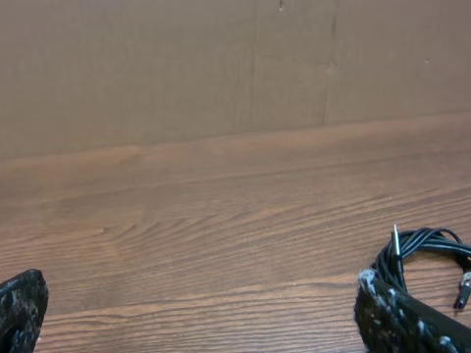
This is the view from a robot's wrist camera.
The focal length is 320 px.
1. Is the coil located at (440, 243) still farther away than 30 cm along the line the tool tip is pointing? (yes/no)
no
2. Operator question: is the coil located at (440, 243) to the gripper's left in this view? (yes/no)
no
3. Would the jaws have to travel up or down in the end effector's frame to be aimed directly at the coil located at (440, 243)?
down
